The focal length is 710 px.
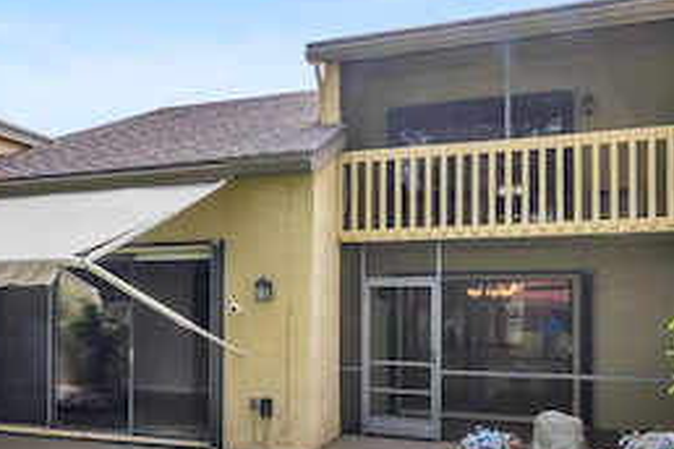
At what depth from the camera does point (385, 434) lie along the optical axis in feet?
45.3

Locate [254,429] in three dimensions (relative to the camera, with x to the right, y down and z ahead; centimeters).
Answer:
(-149, 365, 1213)

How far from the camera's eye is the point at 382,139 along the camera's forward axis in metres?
16.3

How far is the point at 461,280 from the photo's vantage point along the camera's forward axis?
15573 mm

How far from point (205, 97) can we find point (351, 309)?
363 inches

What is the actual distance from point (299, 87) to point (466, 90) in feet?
17.3

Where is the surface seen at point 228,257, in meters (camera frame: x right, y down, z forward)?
(-2.01, 0.64, 12.77)

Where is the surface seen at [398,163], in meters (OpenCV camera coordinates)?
(1.06, -1.06, 13.85)

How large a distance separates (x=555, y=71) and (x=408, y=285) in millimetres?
5124

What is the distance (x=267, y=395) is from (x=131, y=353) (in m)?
2.95

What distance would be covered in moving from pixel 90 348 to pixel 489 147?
849 cm

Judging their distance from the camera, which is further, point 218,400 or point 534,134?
point 534,134

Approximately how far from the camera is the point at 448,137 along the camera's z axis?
1592cm

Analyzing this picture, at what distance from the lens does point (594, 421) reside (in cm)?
1465

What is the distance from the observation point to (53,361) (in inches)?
530

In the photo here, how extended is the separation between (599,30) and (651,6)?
4.45 feet

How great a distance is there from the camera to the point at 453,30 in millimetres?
13336

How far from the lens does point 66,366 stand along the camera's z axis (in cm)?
1346

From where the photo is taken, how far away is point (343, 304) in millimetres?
14718
